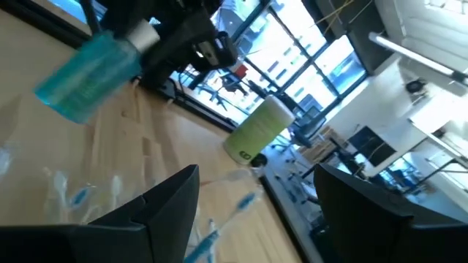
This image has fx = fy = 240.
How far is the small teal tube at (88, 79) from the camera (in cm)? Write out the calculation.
Actual span ~ 6.7 cm
Endpoints: (55, 110), (129, 42)
Apparent span = sqrt((129 - 55)**2 + (110 - 42)**2) = 100 px
Depth = focal length * actual span / apparent span = 240 * 6.7 / 100 = 16.1 cm
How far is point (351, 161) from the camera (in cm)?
326.8
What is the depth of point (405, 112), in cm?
444.9
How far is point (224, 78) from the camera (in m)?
3.51
